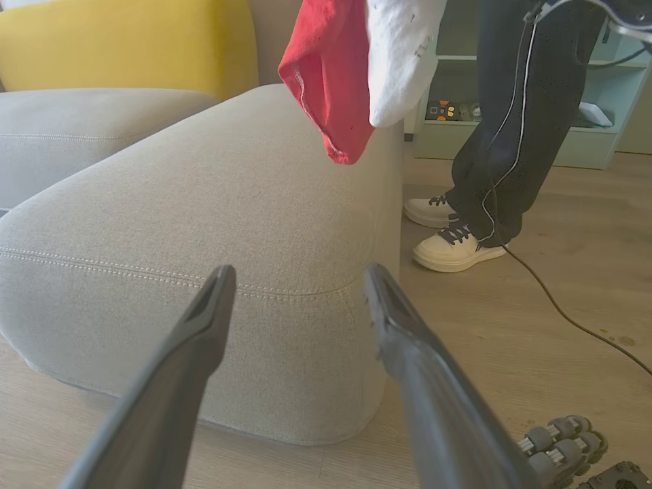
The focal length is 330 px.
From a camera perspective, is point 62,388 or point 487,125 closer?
point 62,388

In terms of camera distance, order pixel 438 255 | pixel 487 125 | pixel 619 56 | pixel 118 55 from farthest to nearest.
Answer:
pixel 619 56, pixel 118 55, pixel 438 255, pixel 487 125

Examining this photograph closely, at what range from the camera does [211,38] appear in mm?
1041

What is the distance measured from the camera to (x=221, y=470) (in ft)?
1.625

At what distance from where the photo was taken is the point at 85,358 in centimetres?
41.9

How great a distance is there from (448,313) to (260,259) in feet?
1.905

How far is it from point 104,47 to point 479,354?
1490 mm

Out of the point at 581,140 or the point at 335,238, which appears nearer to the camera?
the point at 335,238

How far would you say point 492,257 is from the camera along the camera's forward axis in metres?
0.934

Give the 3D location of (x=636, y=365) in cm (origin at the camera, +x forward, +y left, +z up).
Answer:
(67.2, -62.3, -24.3)

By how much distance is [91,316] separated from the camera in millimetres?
373

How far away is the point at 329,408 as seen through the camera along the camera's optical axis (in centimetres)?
37.9

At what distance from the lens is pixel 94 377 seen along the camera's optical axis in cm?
44.3

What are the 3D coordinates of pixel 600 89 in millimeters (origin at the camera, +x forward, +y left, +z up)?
(1394, -1163, 658)

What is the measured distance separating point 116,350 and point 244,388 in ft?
0.544

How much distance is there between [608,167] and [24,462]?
208.7cm

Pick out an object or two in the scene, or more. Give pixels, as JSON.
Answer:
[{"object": "cable", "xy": [590, 335]}]

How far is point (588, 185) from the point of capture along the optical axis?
132.6cm
